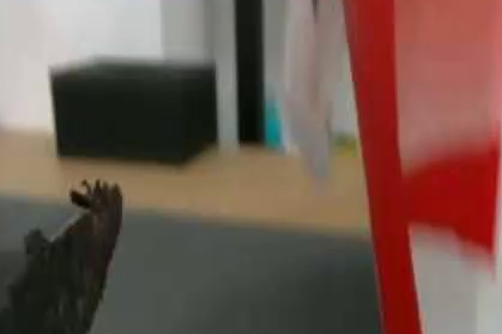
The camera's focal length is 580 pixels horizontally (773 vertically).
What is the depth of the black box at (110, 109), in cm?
80.6
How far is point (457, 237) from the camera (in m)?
0.202
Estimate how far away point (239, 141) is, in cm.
105.2
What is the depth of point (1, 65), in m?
0.974
